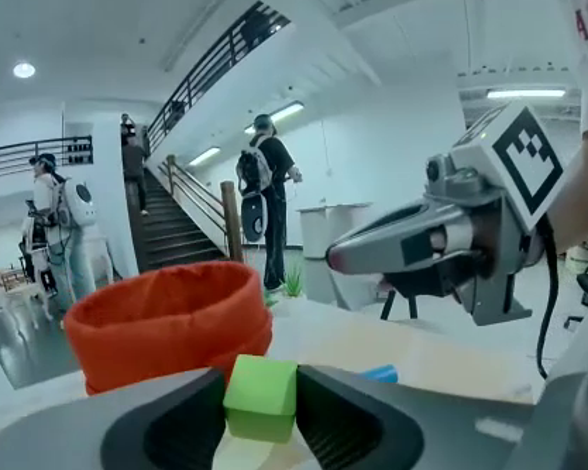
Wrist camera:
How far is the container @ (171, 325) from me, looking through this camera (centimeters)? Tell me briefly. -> The container @ (171, 325) has a depth from the camera of 9.5cm.
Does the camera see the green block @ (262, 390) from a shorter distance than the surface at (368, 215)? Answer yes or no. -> yes
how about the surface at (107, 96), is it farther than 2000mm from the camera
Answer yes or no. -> yes
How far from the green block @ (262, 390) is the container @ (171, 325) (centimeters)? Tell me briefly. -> Between the container @ (171, 325) and the green block @ (262, 390), the distance is 5.9cm.
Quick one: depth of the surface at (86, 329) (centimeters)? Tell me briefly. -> In camera coordinates, the surface at (86, 329) has a depth of 8.3cm.
